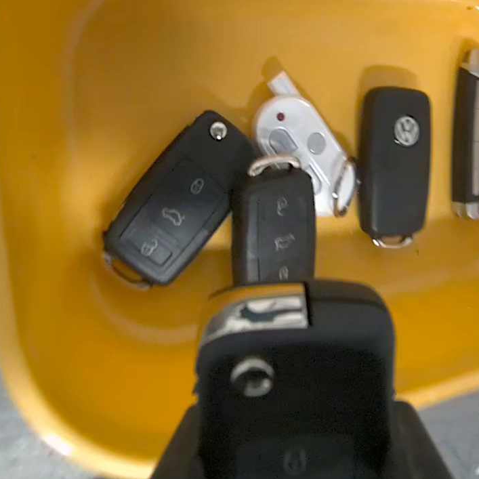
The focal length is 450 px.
Would pushing the black three-button car key located at (171, 215) to the right, as seen from the camera, move it toward the white fob? Format: JSON
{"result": "yes"}
Consider two statements: the black three-button car key located at (171, 215) is to the right of the white fob, and the black three-button car key located at (171, 215) is to the left of the white fob. Which statement holds, the second claim or the first claim? Format: JSON
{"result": "the second claim"}
Using the usual image convention with the origin at the top-left corner, which has a smaller row index: the black three-button car key located at (171, 215) or the white fob? Format: JSON
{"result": "the white fob"}
